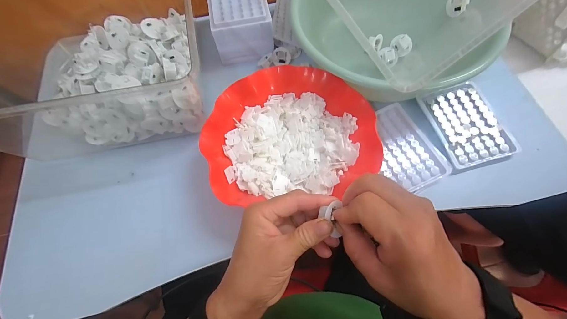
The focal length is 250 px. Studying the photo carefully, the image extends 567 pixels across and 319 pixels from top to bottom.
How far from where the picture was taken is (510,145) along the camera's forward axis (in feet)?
1.140

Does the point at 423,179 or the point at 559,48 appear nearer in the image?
the point at 423,179

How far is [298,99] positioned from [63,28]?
1.636 ft

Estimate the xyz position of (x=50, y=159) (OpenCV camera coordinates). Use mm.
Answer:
(-347, 1, 365)

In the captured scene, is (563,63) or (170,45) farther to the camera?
(563,63)

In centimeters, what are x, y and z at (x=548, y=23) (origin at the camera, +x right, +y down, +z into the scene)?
(46.6, -23.8, 43.2)

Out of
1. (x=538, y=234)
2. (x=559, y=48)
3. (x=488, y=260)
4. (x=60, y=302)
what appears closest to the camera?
(x=60, y=302)

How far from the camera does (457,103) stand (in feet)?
1.232

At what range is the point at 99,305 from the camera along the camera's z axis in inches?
11.90

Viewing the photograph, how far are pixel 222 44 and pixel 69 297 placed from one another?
41.4cm

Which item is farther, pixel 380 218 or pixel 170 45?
pixel 170 45

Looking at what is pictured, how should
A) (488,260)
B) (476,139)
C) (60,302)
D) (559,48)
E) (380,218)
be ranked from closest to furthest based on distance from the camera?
(380,218)
(60,302)
(476,139)
(559,48)
(488,260)

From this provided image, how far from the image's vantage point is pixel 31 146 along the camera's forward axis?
0.378m

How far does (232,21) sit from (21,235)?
0.424 metres

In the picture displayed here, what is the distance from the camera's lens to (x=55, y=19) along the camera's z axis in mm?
468

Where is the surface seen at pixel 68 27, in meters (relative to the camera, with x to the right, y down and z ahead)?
(-0.429, -0.264, 0.490)

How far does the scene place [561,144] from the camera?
1.176 ft

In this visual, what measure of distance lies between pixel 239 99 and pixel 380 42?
0.244 m

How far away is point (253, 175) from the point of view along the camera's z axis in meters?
0.319

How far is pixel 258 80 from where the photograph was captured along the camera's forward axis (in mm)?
362

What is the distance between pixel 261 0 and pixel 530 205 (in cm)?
64.5

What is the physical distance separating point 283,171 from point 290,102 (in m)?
0.106

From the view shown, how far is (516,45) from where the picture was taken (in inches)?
19.09
